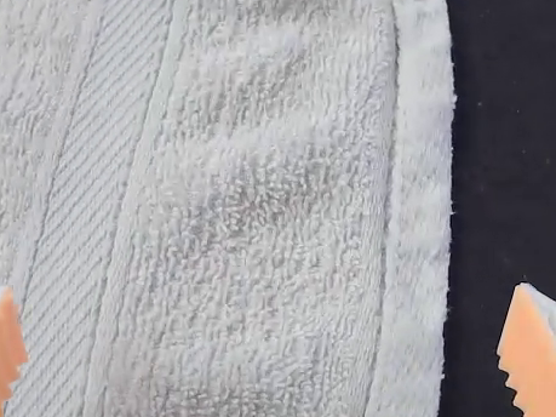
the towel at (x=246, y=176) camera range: 0.148 metres
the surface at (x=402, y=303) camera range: 0.137 metres
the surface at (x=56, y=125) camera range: 0.154 metres
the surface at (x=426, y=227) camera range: 0.143 metres
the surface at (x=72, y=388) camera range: 0.131 metres
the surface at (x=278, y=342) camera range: 0.134 metres
